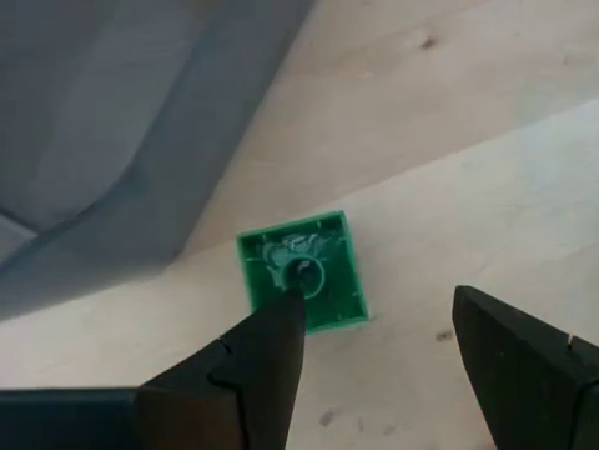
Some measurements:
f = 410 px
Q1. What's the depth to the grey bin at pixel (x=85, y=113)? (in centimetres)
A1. Around 14.3cm.

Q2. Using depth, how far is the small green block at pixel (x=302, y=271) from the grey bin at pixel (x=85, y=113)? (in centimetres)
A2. Around 9.4cm.

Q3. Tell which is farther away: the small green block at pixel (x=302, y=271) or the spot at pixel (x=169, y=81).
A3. The spot at pixel (x=169, y=81).

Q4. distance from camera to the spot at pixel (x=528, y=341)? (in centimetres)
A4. Around 6.8cm.

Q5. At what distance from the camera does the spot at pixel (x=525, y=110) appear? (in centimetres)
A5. Around 12.7cm.

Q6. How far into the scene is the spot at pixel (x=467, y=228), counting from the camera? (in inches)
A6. Around 4.9in.

